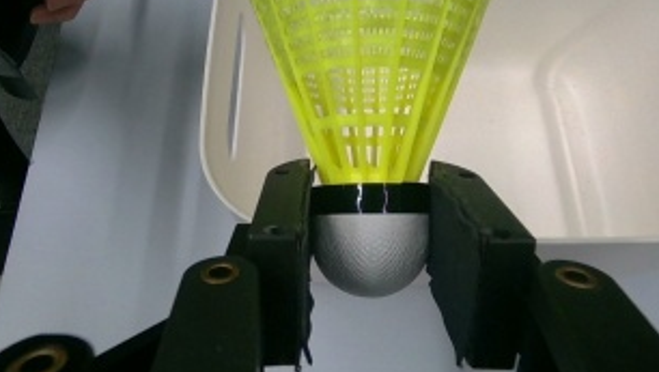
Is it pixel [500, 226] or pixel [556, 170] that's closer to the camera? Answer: pixel [500, 226]
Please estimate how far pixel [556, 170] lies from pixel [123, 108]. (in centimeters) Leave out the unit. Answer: 31.6
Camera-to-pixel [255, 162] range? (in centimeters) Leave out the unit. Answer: 26.3
